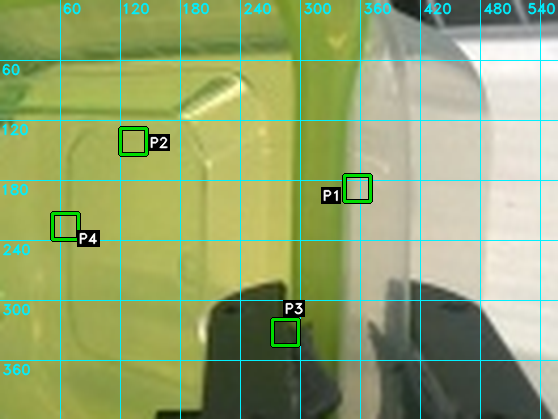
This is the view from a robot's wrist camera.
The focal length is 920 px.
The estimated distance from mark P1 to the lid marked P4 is 12.7 cm.
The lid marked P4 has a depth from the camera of 20.8 cm.
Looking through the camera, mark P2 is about 19.3 cm away.
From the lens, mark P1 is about 9.5 cm away.
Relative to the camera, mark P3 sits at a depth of 9.4 cm.
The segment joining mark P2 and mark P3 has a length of 10.8 cm.
